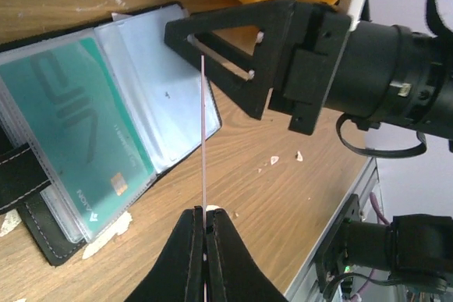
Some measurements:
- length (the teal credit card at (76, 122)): 9.0 centimetres
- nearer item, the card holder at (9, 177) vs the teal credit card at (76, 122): The card holder
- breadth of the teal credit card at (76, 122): 5.2 centimetres
